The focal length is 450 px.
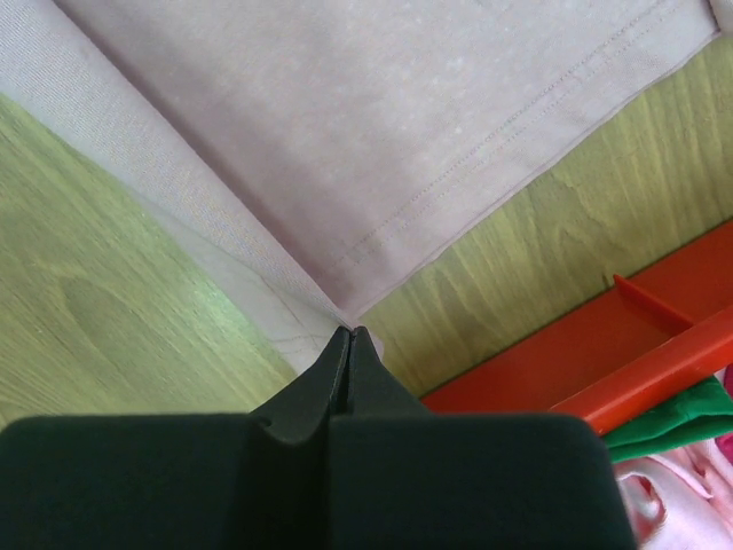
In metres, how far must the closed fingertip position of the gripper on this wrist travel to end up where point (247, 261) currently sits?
0.063

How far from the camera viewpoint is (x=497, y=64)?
0.184 meters

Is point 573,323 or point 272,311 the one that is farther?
point 573,323

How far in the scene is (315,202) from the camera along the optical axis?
0.196 m

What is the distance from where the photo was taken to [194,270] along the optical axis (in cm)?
20.1

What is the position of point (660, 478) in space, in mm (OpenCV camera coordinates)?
(108, 75, 165)

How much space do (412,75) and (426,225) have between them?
6.4 centimetres

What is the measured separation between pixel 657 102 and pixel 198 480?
9.55 inches

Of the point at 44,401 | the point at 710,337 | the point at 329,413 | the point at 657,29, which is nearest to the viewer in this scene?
the point at 329,413

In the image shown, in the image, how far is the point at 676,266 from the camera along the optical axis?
0.223 meters

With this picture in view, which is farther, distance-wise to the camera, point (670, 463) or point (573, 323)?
point (573, 323)

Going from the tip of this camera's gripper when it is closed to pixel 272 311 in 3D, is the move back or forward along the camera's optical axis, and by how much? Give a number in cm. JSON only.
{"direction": "forward", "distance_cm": 5.8}

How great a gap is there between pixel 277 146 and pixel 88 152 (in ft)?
0.237

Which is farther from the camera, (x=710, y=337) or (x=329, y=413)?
(x=710, y=337)

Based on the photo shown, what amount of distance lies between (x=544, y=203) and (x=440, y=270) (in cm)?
5.9

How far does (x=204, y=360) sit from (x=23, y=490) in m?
0.199

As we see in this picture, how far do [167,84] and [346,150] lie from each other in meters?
0.073

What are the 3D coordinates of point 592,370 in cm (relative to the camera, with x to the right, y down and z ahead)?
(9.8, 4.1, 19.6)

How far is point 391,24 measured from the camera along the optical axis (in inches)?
6.79

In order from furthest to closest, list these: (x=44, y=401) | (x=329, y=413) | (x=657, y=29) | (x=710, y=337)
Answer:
(x=44, y=401), (x=657, y=29), (x=710, y=337), (x=329, y=413)

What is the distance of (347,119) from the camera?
0.605ft

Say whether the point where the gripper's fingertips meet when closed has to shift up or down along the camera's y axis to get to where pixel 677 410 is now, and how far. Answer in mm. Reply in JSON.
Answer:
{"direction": "down", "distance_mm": 28}

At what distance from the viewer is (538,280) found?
231 mm

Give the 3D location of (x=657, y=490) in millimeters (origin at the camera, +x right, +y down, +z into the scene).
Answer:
(105, 78, 162)

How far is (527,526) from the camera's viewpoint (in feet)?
0.094

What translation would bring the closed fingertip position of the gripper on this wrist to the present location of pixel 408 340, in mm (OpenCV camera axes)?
(26, 13, 84)

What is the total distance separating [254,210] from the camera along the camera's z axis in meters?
0.194
